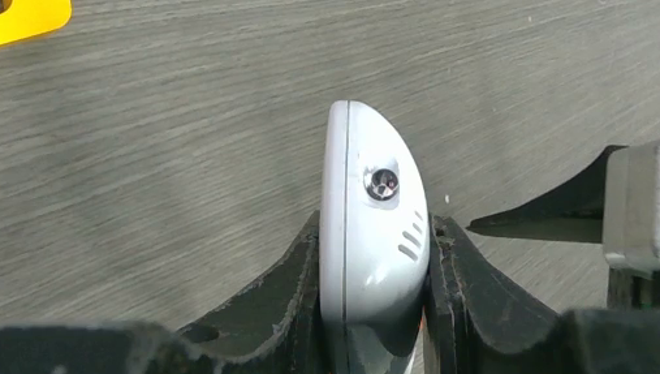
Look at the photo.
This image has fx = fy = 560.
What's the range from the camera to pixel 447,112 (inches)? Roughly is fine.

It's about 14 in away.

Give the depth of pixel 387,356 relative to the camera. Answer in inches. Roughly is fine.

Depth: 4 in.

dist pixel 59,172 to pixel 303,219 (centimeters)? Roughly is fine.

My estimate is 11 cm.

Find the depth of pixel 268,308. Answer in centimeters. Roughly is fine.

Pixel 268,308 sits about 9 cm away.

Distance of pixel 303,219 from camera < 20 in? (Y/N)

Y

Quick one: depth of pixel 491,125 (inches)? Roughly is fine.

About 15 in from the camera.

